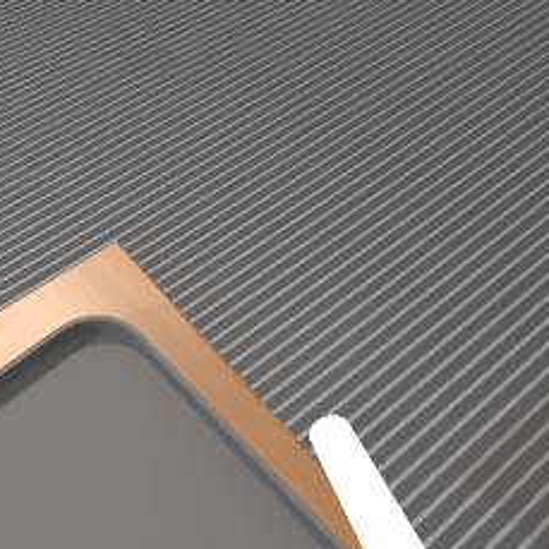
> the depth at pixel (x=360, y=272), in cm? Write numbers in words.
One hundred seven centimetres.
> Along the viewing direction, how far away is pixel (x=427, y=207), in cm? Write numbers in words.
One hundred nineteen centimetres.
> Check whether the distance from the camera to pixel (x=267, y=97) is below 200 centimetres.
Yes.
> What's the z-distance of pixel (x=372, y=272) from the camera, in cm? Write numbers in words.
One hundred eight centimetres.
